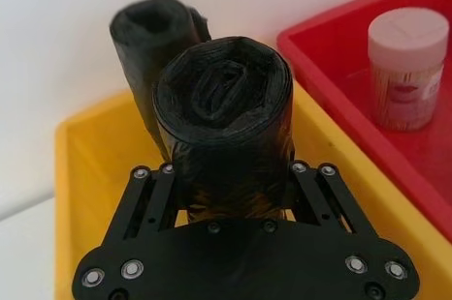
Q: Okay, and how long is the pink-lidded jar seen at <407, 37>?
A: 9.2 cm
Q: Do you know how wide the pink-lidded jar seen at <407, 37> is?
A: 4.7 cm
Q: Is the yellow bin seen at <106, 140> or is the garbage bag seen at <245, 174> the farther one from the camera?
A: the yellow bin
